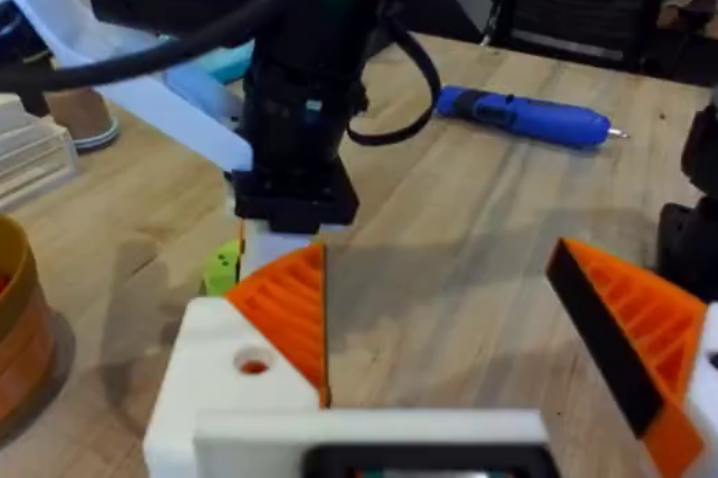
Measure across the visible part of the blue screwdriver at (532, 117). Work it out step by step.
Real size ≈ 4.1 cm
Opposite edges: (529, 136), (536, 101)
Size in the image = √((536 − 529)² + (136 − 101)²) = 36 px
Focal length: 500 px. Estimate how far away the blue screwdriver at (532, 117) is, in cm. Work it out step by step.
Distance = focal length × real size / size in the image = 500 × 4.1 / 36 = 56.9 cm
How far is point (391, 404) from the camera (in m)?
0.327
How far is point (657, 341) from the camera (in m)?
0.122
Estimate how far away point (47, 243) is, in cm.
44.6
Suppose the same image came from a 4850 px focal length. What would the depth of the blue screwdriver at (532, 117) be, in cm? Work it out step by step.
Distance = focal length × real size / size in the image = 4850 × 4.1 / 36 = 552.4 cm
